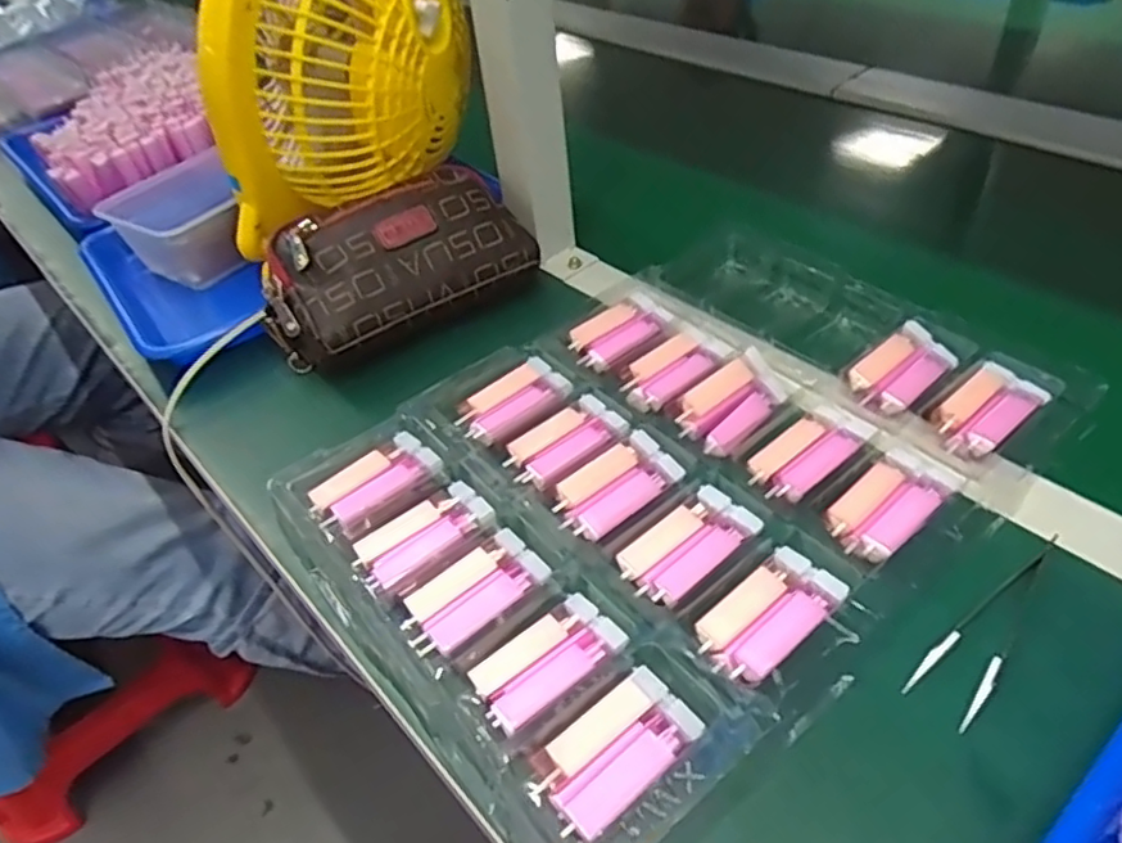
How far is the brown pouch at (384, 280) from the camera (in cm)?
54.9
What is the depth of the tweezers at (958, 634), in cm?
36.0
